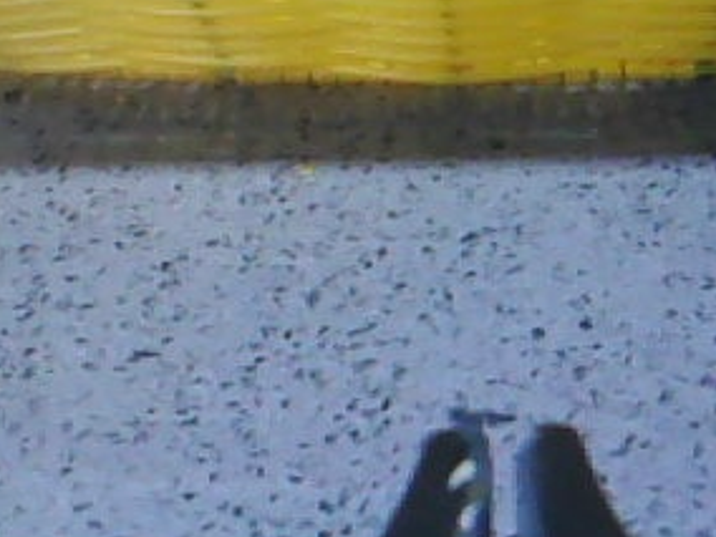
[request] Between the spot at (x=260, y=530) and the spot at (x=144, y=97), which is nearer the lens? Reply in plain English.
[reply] The nearer one is the spot at (x=260, y=530).
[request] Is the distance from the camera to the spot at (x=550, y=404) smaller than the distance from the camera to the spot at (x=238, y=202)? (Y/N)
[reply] Y.
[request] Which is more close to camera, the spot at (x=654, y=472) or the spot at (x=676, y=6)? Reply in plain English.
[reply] The nearer one is the spot at (x=654, y=472).
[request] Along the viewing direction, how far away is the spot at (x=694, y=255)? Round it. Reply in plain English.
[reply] Maybe 8 in.
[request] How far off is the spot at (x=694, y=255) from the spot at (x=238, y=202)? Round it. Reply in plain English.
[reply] Approximately 3 in.
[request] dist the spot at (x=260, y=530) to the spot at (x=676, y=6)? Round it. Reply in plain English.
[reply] Close to 4 in.
